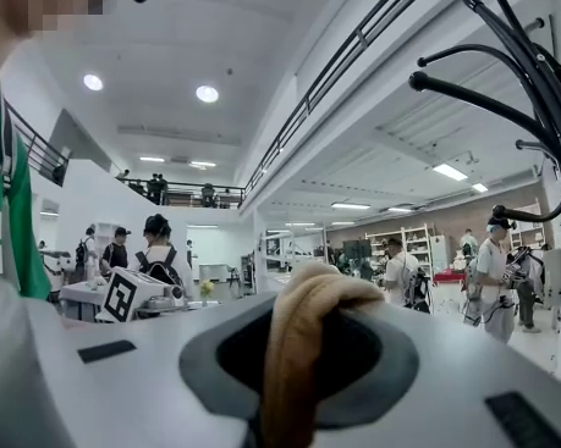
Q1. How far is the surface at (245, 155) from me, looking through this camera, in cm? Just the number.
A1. 733.4

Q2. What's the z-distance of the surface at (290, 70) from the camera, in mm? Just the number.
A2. 3036

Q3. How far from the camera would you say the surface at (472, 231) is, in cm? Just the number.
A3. 362.7

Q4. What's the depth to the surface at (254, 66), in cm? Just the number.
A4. 366.6

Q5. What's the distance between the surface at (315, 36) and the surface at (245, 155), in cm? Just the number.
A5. 552.4

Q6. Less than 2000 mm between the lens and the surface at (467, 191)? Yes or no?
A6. No.

